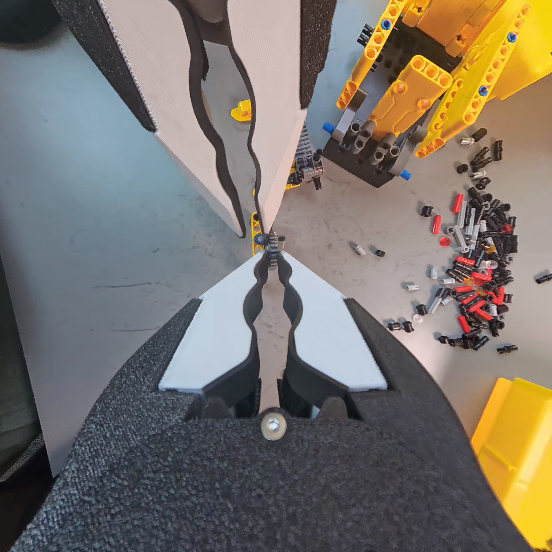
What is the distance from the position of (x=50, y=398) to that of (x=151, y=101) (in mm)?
236

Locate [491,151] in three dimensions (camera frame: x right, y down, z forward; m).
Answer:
(0.189, -0.109, 0.203)

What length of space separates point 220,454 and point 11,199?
24.9cm

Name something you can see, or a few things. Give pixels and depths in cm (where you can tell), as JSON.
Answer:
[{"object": "grey subassembly", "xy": [307, 164], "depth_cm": 17.8}, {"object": "small dark grey gear", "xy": [272, 249]}, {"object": "yellow beam model", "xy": [418, 74], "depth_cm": 11.5}]

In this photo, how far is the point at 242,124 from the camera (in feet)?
0.612

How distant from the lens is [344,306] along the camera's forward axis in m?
0.092

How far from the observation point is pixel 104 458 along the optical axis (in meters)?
0.050

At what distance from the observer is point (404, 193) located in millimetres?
200

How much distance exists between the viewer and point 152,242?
7.37 inches

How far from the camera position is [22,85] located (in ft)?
0.564

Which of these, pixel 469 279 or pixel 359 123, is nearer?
pixel 359 123

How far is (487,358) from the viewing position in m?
0.216

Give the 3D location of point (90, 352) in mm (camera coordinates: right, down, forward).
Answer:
(-151, 62, 189)

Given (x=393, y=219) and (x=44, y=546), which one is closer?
(x=44, y=546)

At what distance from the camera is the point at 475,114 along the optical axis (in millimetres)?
126

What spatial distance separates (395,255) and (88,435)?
0.218m

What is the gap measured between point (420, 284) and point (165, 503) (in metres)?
0.225
